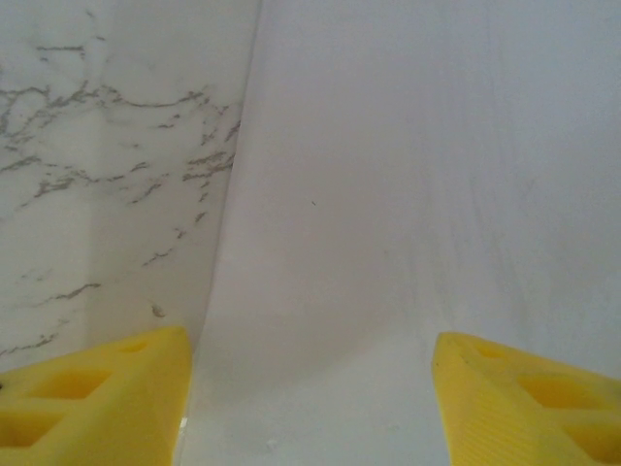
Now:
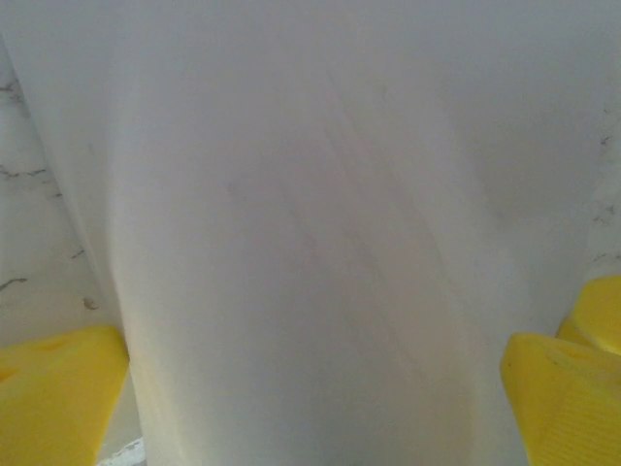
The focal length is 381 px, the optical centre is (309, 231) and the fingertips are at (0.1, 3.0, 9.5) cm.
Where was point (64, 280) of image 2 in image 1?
[135, 286]
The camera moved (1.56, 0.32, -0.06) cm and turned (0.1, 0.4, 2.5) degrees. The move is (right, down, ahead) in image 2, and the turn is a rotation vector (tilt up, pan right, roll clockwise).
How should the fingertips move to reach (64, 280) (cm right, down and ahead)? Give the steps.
Same point in image 1: (135, 286)
Lens distortion: small
Corrected for the turn = (135, 286) rotated by (-0.1, -0.4, -2.5) degrees = (134, 294)
Shift in x = 134 - 64 = 70 px
Pixels from centre = 134 - 309 = -175 px
Depth = (focal length · move right - pixels from centre · move ahead) / shift = (381 · 1.56 - (-175) · (-0.06)) / 70 = (594.36 - 10.5) / 70 = 583.86 / 70 = 8.3 cm
Right of the camera = (x - centre x) · depth / focal length = (64 - 309) · 8.3 / 381 = -5.3 cm
Down from the camera = (y - centre y) · depth / focal length = (280 - 231) · 8.3 / 381 = 1.1 cm
Offset = (right, down, depth) - fingertips = (-5.3, 1.1, 8.3) - (0.1, 3.0, 9.5) = (-5.4, -1.9, -1.2) cm
If I closed now, would that point be between the fingertips? no
